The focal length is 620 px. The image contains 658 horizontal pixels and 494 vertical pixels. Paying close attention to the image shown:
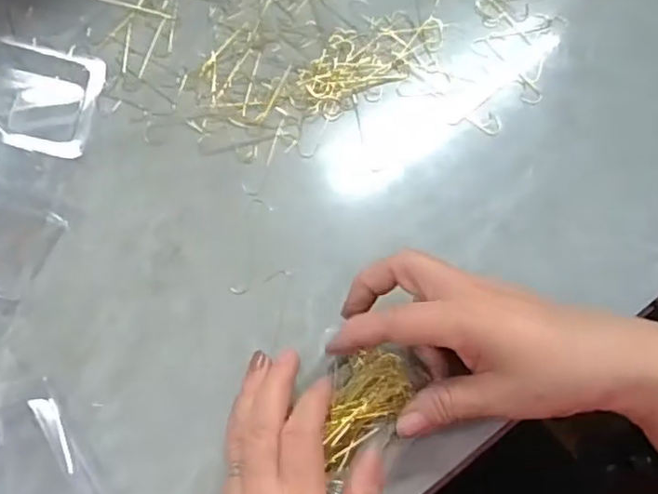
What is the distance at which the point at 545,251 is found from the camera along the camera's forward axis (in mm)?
366

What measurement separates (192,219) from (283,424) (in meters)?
0.154

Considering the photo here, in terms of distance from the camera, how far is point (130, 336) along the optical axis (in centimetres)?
36.3

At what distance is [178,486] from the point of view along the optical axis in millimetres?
330

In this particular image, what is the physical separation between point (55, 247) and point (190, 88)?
136 mm

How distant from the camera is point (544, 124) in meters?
0.407

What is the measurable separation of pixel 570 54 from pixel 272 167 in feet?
0.731

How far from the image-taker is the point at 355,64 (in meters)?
0.429

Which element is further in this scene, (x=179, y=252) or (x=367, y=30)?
(x=367, y=30)

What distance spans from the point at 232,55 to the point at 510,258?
23.5cm

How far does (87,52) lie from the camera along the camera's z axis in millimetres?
444

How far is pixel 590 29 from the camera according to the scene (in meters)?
0.436

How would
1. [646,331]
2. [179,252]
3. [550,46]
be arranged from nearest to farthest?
[646,331] < [179,252] < [550,46]

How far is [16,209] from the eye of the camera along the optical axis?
395 millimetres

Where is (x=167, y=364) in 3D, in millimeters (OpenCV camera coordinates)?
(-91, 67, 356)

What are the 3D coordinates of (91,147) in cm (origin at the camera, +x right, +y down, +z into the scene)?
(-15.3, -6.4, 41.7)

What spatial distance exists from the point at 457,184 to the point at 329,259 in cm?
9.6

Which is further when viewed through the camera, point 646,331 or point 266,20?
point 266,20

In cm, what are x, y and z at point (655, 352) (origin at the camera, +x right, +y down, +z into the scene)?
(14.7, 4.7, 26.6)

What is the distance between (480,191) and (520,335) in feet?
0.469

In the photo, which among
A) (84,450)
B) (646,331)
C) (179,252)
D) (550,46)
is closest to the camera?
(646,331)

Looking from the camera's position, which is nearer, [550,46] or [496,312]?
[496,312]

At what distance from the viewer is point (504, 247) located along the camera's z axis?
37.2 cm
